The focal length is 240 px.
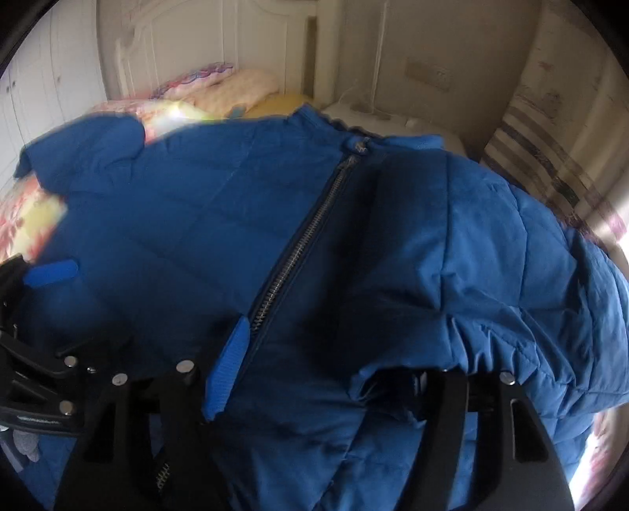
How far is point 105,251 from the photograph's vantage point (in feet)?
0.454

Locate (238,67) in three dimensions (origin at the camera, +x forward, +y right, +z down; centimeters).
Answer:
(81.5, -34.5, -87.6)

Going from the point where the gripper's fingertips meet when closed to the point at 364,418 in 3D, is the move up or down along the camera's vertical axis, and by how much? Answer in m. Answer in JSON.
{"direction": "down", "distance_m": 0.036}

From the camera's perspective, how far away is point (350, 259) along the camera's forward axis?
5.80 inches

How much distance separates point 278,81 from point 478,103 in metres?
0.824

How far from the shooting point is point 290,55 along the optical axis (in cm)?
73.7

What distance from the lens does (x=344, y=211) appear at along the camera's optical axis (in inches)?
6.69

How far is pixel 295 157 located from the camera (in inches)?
8.32

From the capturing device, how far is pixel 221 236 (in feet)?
0.495

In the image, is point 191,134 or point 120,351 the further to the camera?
point 191,134

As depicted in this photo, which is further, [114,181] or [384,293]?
[114,181]

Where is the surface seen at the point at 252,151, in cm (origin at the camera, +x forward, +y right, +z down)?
(21.7, -6.0, -10.6)

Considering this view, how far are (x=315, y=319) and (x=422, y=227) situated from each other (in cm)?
7.3

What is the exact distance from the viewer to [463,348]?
74 mm

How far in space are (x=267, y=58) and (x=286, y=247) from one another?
106.6 cm

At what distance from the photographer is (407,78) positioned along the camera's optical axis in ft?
2.232

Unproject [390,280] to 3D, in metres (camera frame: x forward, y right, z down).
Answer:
(0.105, 0.034, 0.010)

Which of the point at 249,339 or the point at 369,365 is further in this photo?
the point at 249,339

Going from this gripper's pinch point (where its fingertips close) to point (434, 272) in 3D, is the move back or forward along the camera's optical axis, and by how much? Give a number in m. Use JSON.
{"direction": "back", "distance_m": 0.031}

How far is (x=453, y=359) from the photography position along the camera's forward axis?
0.237 feet

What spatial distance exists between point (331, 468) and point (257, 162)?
0.227m

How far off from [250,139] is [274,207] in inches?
4.66

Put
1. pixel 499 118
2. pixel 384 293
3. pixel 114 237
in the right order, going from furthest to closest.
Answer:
pixel 499 118
pixel 114 237
pixel 384 293

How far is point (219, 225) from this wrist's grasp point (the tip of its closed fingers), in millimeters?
92

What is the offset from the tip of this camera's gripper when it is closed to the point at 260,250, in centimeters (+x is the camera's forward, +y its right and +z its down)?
(1.5, -3.3, -4.1)

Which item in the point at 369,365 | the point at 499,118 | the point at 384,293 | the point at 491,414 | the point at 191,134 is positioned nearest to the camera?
the point at 491,414

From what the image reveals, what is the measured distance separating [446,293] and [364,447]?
0.077 m
